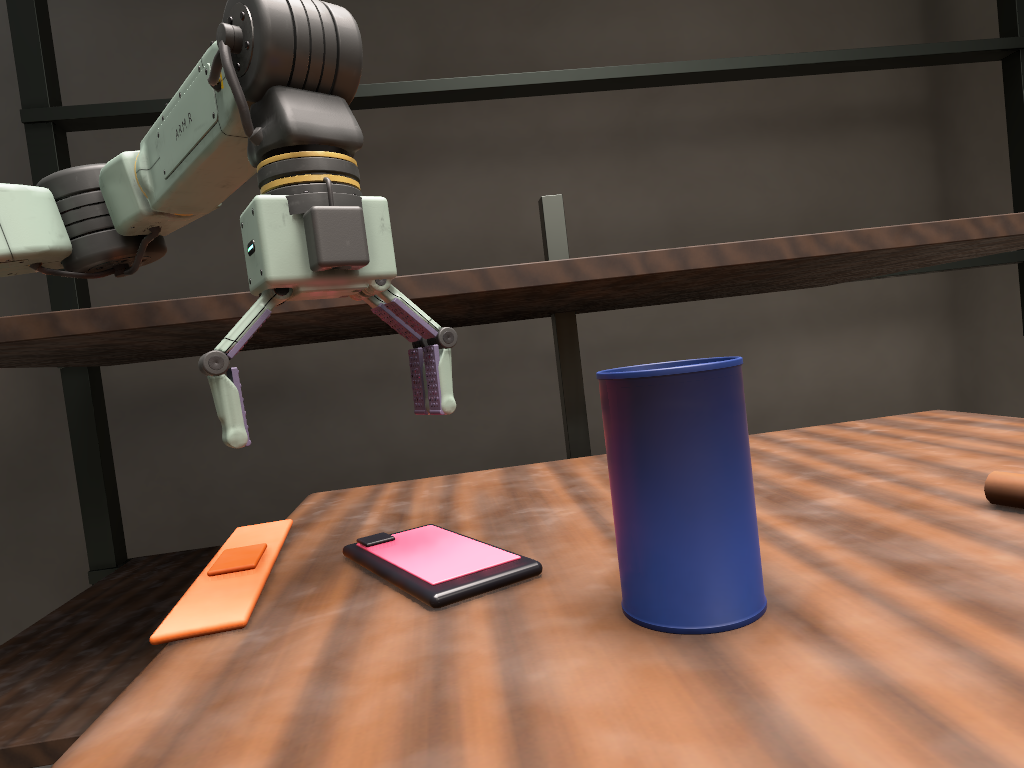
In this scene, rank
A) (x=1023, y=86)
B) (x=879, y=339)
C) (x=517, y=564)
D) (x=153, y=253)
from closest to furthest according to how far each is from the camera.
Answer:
(x=517, y=564), (x=153, y=253), (x=1023, y=86), (x=879, y=339)

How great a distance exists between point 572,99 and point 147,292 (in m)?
1.318

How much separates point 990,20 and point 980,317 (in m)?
0.921

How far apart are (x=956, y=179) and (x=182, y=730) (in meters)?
2.525

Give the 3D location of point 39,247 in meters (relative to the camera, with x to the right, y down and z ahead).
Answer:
(-0.418, -0.121, 0.606)

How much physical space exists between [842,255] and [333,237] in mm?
735

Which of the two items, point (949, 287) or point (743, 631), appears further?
point (949, 287)

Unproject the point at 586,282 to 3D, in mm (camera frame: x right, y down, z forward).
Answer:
(93, -127, 858)

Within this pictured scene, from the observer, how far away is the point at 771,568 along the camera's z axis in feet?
1.238

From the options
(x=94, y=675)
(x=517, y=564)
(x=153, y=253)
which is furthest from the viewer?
(x=94, y=675)

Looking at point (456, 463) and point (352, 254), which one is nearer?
point (352, 254)

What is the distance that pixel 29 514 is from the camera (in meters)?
1.873

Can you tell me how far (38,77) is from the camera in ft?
5.029

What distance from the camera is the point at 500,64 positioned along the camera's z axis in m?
1.970

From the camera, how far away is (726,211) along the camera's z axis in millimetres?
2059

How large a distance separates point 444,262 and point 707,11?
108.3 cm

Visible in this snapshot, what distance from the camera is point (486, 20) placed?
1961 mm

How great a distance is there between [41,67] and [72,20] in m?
0.429

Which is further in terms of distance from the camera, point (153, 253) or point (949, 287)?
point (949, 287)

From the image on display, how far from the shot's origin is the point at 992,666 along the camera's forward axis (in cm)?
25.2

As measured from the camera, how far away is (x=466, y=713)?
0.857ft

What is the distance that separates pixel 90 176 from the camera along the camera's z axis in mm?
638

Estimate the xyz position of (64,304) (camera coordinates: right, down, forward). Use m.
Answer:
(-1.016, -0.180, 1.555)
